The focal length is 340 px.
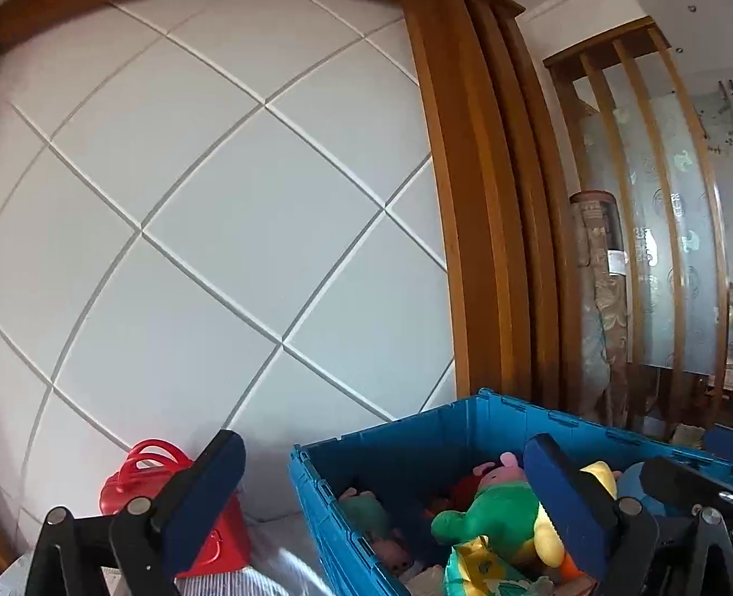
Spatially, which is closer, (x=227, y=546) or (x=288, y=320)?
(x=227, y=546)

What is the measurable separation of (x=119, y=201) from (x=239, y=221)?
0.299 metres

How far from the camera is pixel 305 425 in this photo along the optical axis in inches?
29.64

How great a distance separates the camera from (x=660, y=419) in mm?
1038

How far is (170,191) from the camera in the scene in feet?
2.099

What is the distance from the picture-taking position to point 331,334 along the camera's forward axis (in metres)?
0.787

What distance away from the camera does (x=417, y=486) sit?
1.868ft

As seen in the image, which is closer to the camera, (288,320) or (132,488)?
(132,488)

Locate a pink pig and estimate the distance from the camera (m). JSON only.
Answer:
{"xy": [504, 465], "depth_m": 0.507}

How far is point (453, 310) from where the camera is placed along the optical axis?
84.1 cm

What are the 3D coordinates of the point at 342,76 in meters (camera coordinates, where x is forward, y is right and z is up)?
(0.803, -0.073, 0.622)

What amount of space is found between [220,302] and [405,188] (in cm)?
54.5

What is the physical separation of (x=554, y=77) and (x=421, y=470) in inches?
71.49

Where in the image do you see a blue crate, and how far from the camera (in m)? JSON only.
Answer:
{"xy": [328, 493], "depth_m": 0.349}

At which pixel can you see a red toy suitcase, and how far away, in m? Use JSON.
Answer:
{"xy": [217, 543], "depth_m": 0.465}

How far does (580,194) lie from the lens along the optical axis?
1073 mm

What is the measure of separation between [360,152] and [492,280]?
0.477 m

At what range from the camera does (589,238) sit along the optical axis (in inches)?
41.46

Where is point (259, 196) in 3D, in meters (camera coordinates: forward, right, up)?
(0.725, -0.242, 0.233)
